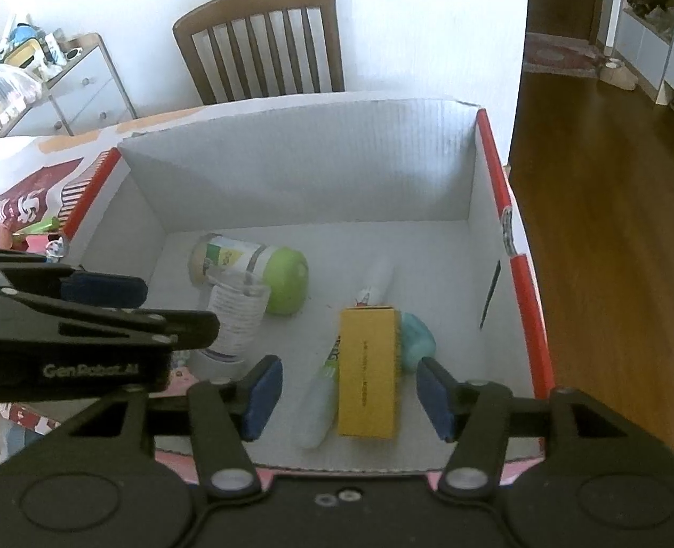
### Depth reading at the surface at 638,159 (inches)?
From the viewpoint of this photo, the surface at 638,159 is 54.1 inches away.

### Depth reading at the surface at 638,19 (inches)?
From the viewpoint of this photo, the surface at 638,19 is 59.7 inches away.

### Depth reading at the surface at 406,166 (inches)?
From the viewpoint of this photo, the surface at 406,166 is 10.8 inches away.

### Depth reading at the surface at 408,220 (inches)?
From the viewpoint of this photo, the surface at 408,220 is 12.4 inches away.

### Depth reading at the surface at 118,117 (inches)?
From the viewpoint of this photo, the surface at 118,117 is 44.2 inches away.

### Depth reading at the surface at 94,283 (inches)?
From the viewpoint of this photo, the surface at 94,283 is 7.2 inches away.

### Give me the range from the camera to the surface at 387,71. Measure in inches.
The surface at 387,71 sits 41.9 inches from the camera.

